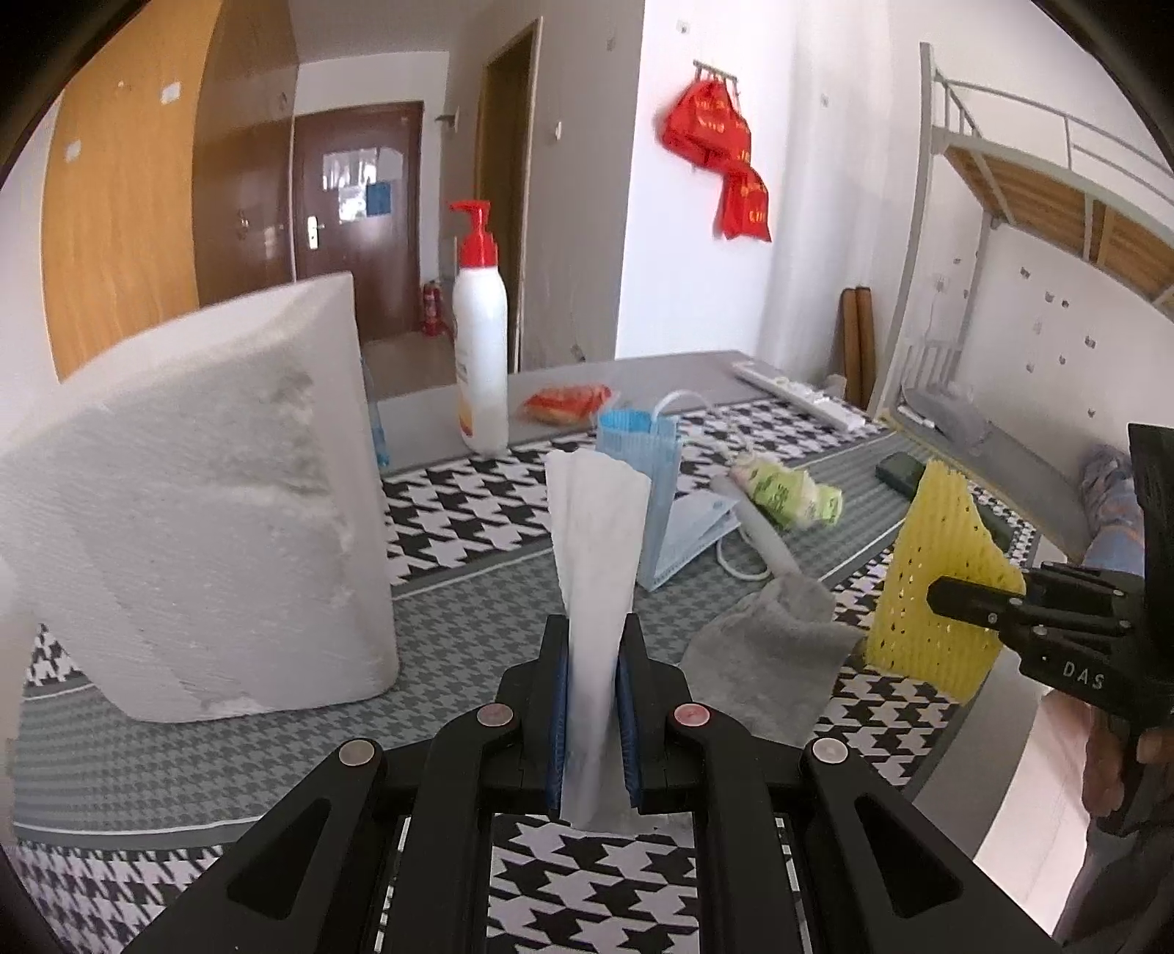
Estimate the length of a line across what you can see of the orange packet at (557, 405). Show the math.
Physical size ≈ 7.9 cm
Opposite edges: (520, 407), (606, 404)
Apparent size = √((606 - 520)² + (407 - 404)²) = 86 px
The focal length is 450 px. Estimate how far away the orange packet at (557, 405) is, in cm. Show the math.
Depth = focal length · physical size / apparent size = 450 · 7.9 / 86 = 41.3 cm
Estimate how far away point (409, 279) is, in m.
3.11
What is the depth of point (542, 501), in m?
0.31
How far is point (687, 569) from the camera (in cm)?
26.5
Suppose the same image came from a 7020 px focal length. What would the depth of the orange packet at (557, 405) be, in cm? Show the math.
Depth = focal length · physical size / apparent size = 7020 · 7.9 / 86 = 644.9 cm
